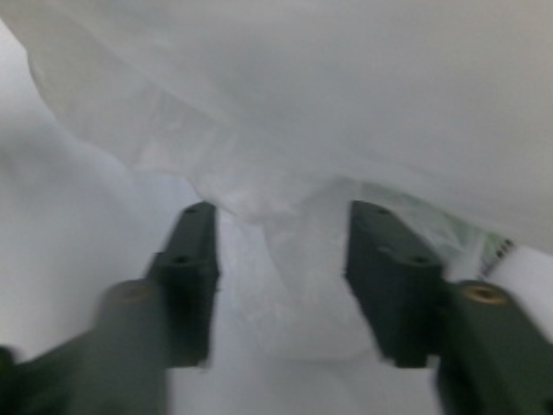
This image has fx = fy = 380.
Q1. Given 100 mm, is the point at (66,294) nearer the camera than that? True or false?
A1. False

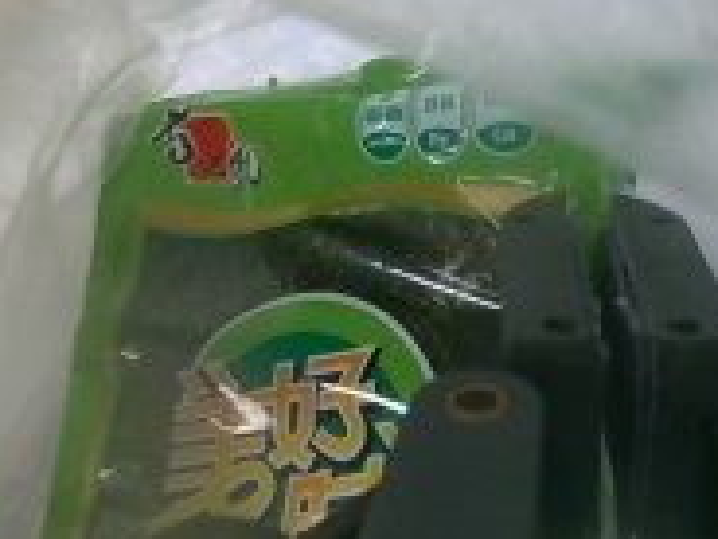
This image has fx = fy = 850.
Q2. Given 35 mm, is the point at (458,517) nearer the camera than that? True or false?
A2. False

